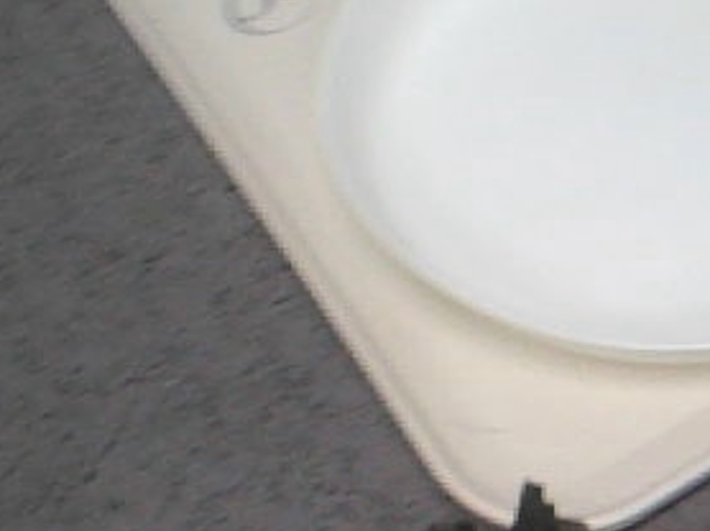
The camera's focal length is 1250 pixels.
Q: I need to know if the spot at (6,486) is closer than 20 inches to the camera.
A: yep
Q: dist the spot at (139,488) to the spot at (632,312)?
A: 5 inches
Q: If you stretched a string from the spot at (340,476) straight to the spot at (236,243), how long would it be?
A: 3 inches
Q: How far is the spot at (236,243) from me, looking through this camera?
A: 14 inches
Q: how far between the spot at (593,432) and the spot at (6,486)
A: 6 inches
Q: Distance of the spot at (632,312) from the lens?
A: 12 inches
